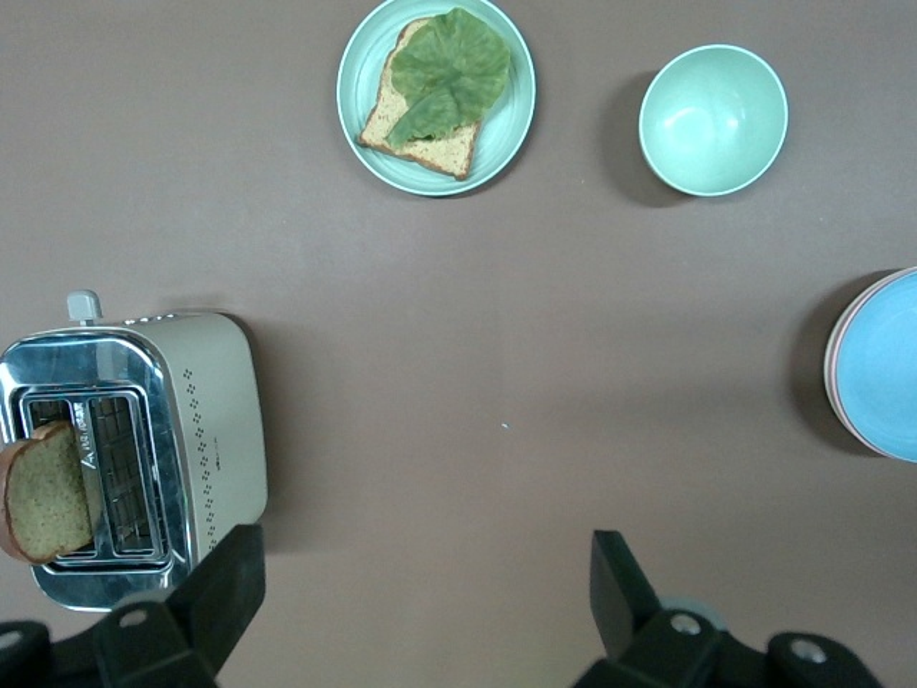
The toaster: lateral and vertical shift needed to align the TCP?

left: 237 millimetres, then up: 5 millimetres

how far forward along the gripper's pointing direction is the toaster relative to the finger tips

approx. 284 millimetres

